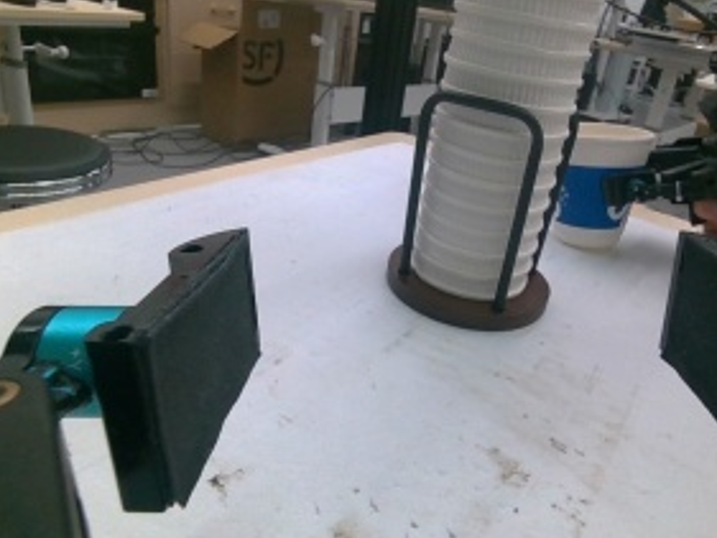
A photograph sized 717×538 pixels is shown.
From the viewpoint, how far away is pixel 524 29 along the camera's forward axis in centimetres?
26.2

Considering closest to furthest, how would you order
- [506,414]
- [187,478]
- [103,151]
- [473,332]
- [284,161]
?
[187,478]
[506,414]
[473,332]
[284,161]
[103,151]

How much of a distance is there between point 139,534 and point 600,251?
39.5 centimetres

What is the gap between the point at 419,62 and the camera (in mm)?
2978

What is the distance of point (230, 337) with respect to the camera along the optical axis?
3.73 inches

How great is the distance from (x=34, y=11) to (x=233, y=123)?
126.8 centimetres

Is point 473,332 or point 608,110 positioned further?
point 608,110

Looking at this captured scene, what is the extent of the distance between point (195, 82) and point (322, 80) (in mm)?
830

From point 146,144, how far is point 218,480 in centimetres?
251.9

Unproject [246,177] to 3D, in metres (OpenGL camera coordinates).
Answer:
(-0.100, 0.083, -0.509)

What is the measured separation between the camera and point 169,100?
8.801ft

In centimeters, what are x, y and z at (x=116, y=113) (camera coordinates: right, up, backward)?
(-106.7, 69.3, -253.2)

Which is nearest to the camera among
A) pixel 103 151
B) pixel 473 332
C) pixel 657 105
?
pixel 473 332

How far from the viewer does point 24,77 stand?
165.3 cm

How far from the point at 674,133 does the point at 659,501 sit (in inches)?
111.29

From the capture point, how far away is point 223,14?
8.854ft

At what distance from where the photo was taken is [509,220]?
30.4 centimetres

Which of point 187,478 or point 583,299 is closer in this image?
point 187,478

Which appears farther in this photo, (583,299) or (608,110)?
(608,110)

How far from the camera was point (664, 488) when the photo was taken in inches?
8.87

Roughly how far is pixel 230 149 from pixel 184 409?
2609mm

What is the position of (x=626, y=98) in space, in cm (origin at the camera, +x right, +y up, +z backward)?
(209.3, 133.8, -410.3)

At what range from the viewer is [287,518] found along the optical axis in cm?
19.8
